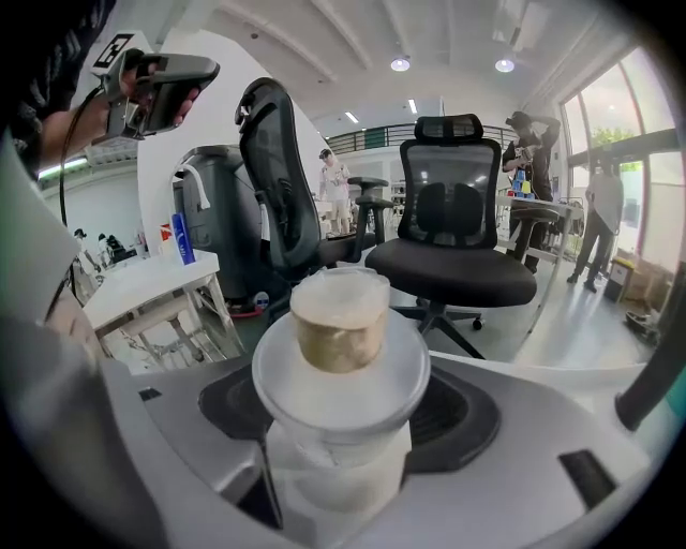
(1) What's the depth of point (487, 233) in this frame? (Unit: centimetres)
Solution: Approximately 60.5 cm.
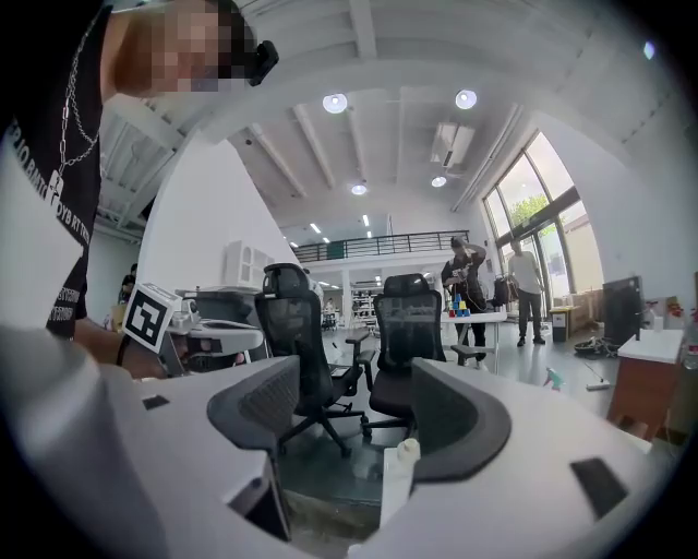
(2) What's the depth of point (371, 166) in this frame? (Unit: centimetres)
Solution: Approximately 585.0 cm.
